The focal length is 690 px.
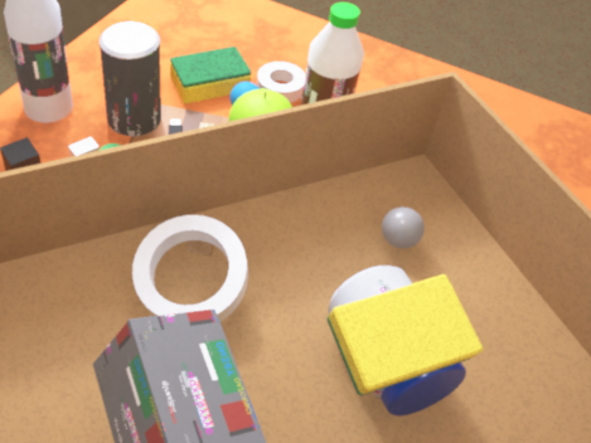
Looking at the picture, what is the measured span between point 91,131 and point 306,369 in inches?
15.25

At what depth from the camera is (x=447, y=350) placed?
55.3 cm

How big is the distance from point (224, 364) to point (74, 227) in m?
0.25

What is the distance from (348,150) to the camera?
77.6 centimetres

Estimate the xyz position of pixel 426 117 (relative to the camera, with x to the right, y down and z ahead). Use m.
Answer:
(0.145, -0.117, 0.794)

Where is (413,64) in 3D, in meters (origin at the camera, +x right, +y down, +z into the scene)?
(0.160, -0.215, 0.967)

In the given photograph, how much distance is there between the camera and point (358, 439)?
60.4 cm

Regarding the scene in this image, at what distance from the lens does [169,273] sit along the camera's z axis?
2.250ft

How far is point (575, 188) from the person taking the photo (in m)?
0.84

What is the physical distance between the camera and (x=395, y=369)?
53.9 cm

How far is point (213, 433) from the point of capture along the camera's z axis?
1.585 ft

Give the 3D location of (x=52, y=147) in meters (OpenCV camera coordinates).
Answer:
(-0.284, -0.086, 0.781)

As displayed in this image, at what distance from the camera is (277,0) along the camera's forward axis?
2.48 metres

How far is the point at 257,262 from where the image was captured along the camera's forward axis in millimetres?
710
